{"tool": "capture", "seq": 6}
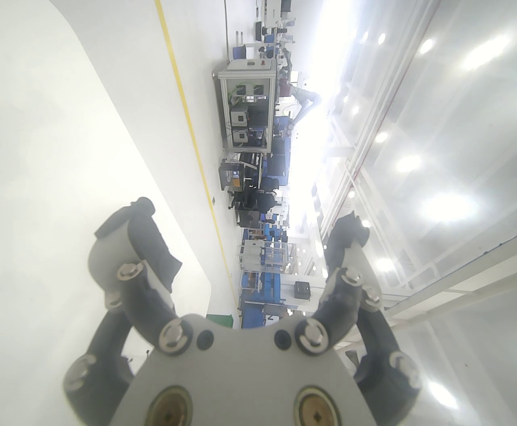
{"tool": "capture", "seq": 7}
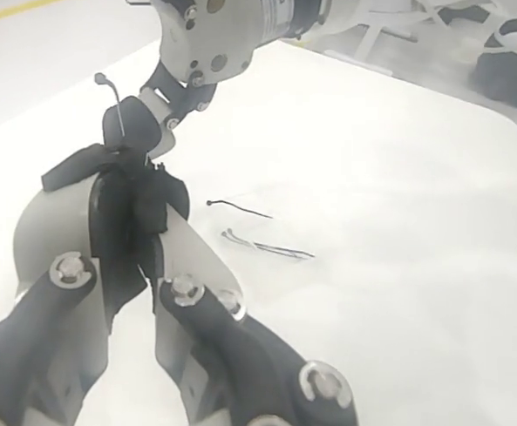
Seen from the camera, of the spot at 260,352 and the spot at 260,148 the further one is the spot at 260,148.
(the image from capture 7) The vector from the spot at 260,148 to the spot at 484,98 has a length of 2058 mm.
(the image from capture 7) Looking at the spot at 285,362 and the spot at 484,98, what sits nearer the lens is the spot at 285,362.
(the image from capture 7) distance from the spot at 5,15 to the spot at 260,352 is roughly 2649 mm
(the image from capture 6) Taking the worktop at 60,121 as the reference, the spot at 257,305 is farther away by 6434 mm.
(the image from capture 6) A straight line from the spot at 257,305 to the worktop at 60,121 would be 7385 mm long.
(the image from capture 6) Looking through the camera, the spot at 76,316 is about 250 mm away.
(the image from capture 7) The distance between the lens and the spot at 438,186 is 586 mm.
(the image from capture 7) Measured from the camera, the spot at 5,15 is 1918 mm away.
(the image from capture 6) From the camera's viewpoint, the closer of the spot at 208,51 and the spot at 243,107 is the spot at 208,51.
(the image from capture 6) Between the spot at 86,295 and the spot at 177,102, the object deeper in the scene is the spot at 177,102.
